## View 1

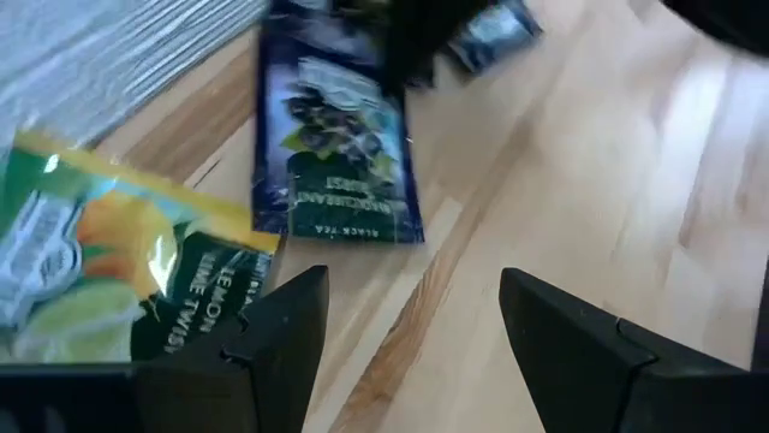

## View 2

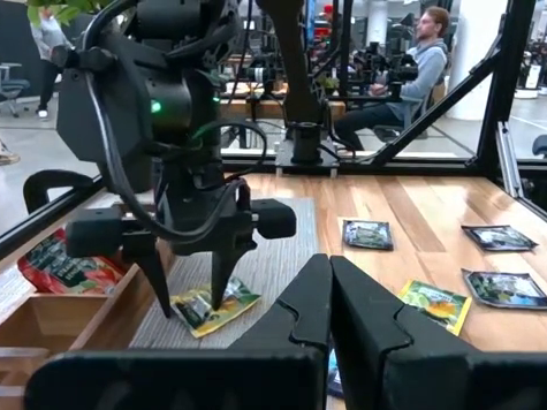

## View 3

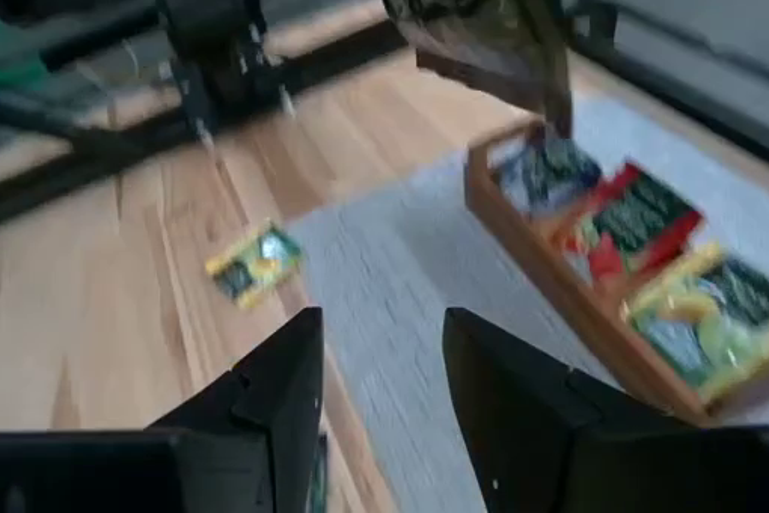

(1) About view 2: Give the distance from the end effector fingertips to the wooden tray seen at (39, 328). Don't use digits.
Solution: two hundred ninety-one millimetres
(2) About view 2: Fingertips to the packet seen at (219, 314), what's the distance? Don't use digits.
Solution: two hundred seventy-one millimetres
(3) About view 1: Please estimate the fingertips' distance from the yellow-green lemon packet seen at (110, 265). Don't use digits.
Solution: eighty-nine millimetres
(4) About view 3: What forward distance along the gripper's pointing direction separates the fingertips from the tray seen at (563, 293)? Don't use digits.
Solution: two hundred eight millimetres
